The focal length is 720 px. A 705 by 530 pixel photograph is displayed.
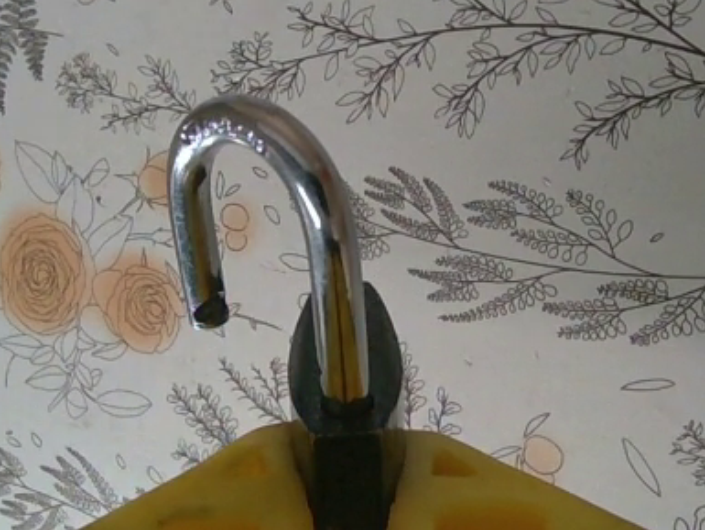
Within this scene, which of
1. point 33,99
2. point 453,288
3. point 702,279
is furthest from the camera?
point 33,99

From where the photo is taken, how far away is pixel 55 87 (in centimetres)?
22.1

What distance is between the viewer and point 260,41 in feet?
0.63

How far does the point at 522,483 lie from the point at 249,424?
0.14 meters

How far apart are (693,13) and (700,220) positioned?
0.04m

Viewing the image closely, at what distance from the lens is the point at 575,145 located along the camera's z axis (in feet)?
0.54

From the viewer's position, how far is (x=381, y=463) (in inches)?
3.19

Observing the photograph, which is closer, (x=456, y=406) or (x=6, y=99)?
(x=456, y=406)

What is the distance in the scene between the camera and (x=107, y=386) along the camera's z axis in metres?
0.22

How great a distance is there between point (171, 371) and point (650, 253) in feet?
0.44

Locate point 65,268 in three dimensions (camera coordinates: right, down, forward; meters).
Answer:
(-0.091, 0.001, 0.226)

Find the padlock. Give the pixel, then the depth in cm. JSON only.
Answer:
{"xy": [345, 351], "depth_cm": 8.0}

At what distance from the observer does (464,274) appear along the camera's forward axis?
17.7cm

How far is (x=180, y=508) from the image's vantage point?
7.4 cm

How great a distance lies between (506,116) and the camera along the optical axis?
170mm

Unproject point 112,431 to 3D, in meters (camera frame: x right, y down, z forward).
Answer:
(-0.074, 0.051, 0.224)
